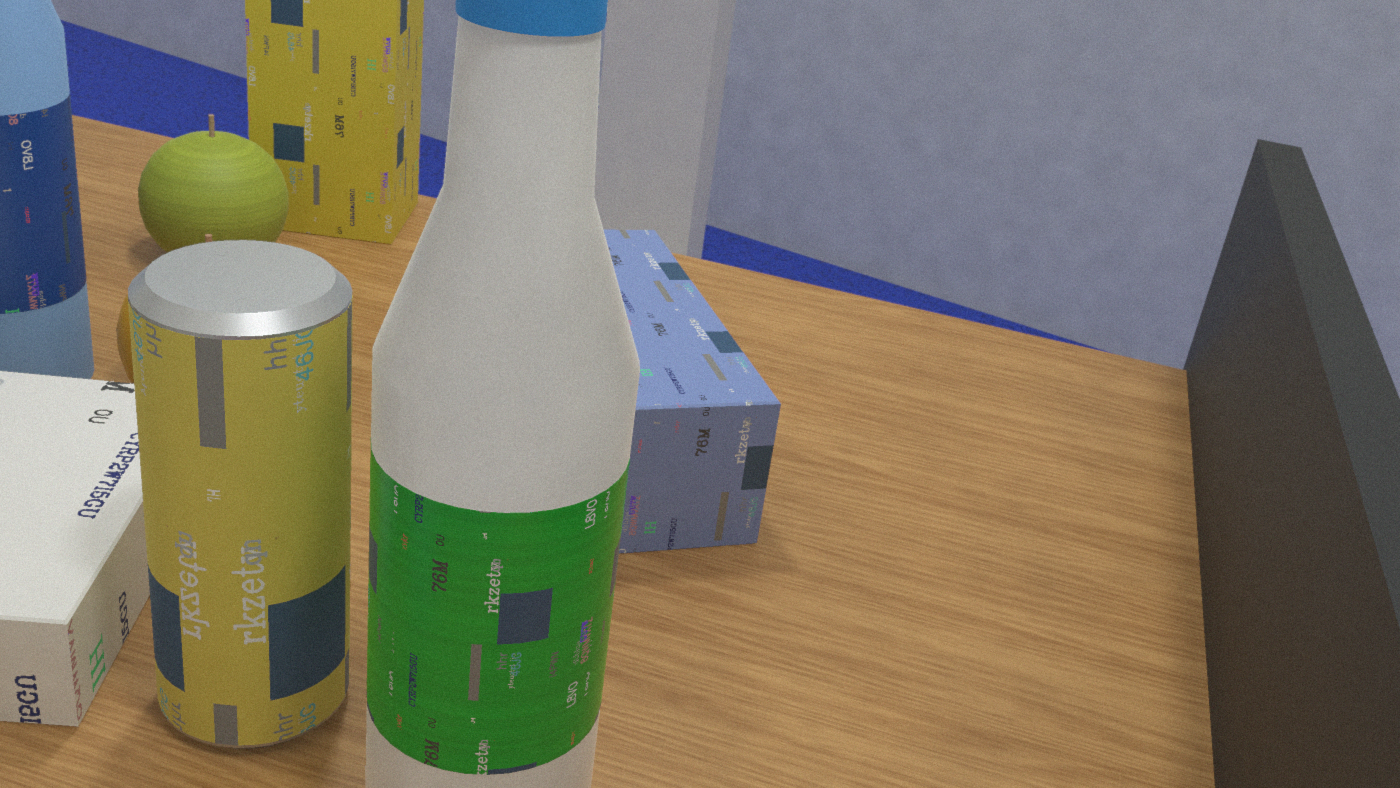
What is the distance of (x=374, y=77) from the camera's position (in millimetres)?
668

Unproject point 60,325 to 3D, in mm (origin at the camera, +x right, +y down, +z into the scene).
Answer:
(-244, -26, 521)

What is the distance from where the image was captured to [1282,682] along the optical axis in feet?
1.215

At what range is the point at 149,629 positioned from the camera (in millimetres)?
419

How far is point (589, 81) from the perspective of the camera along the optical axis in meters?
0.273

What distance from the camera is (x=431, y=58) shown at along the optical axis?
3667 mm

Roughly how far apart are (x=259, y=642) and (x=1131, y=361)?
0.482 meters

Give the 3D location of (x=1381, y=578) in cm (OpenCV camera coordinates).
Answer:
(15.5, 4.2, 31.0)

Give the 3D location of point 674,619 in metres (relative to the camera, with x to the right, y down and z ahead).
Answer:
(-0.009, 0.076, 0.457)

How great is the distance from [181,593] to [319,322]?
85 millimetres

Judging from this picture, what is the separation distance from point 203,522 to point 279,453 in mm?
27

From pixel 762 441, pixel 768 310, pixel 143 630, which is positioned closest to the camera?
pixel 143 630

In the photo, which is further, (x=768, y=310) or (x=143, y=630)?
(x=768, y=310)

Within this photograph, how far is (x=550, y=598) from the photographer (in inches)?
12.15

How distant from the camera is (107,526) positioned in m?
0.401

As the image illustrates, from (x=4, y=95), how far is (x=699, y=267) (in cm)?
35.8

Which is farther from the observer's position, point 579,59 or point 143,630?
point 143,630

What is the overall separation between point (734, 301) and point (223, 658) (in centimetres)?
38.7

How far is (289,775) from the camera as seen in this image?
14.70 inches

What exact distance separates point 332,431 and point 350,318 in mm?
29

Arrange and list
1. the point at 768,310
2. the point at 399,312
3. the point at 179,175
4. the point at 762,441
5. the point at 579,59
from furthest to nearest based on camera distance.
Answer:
the point at 768,310 > the point at 179,175 > the point at 762,441 > the point at 399,312 > the point at 579,59

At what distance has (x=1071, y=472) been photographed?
1.912 ft

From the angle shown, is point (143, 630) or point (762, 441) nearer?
point (143, 630)
